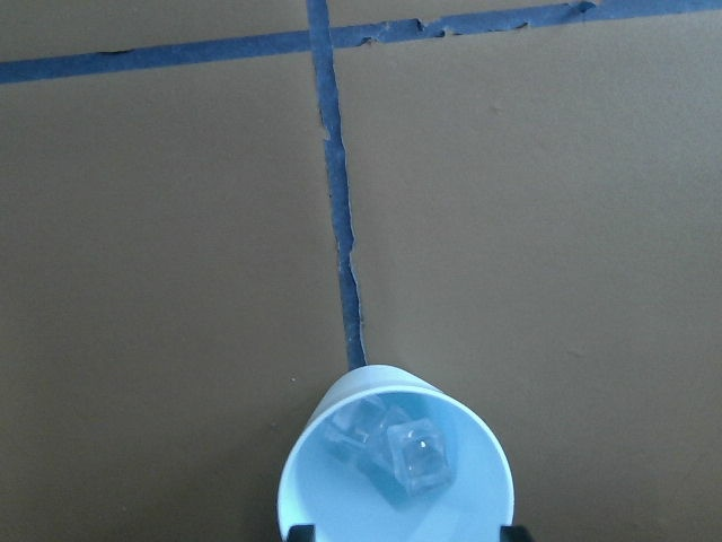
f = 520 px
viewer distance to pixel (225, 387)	24.9cm
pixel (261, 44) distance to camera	24.5cm
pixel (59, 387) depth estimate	24.6cm
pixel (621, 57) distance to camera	25.2cm
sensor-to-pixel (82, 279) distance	24.5cm
